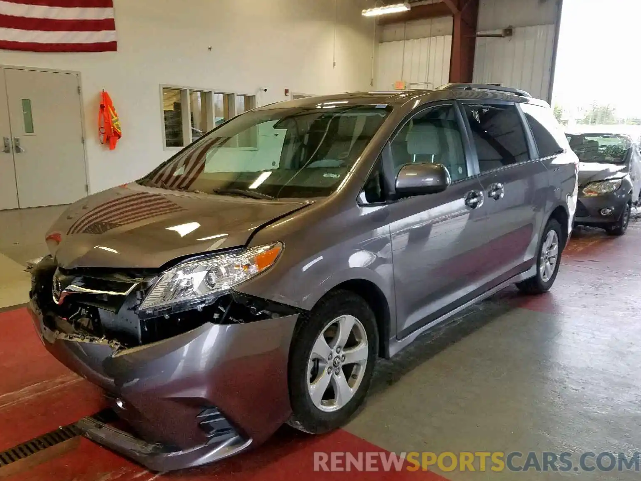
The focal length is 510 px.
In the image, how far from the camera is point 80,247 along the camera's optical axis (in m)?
2.05

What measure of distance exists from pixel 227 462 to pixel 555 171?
329 cm

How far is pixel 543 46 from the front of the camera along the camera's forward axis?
12.9m

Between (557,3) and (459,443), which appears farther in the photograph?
(557,3)

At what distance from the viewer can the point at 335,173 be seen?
2.46 m

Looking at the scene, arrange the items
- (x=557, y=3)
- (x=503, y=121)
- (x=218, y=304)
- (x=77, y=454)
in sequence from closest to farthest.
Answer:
(x=218, y=304) → (x=77, y=454) → (x=503, y=121) → (x=557, y=3)

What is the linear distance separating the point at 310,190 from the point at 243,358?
869 mm

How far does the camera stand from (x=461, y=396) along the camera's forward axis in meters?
2.72

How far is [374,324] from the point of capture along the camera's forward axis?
2.46 metres

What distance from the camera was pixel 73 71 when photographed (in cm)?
912

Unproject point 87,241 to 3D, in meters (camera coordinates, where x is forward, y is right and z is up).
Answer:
(2.07, -0.94, 0.00)

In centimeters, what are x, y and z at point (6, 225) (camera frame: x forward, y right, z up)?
(753, -462, 22)

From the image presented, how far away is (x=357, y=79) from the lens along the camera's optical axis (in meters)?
15.4

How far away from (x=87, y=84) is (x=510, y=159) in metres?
8.39

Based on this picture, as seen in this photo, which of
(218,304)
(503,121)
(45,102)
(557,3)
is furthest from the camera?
(557,3)

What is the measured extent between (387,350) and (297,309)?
771 millimetres

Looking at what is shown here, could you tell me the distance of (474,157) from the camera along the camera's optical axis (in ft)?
10.3

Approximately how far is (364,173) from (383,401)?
1.19 metres

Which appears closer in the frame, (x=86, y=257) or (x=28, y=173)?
(x=86, y=257)

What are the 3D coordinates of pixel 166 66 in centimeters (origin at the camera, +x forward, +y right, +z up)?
(1045, -316, 356)

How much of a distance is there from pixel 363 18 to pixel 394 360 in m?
14.2

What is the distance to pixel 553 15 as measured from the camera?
41.8 ft

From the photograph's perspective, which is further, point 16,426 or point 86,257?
point 16,426
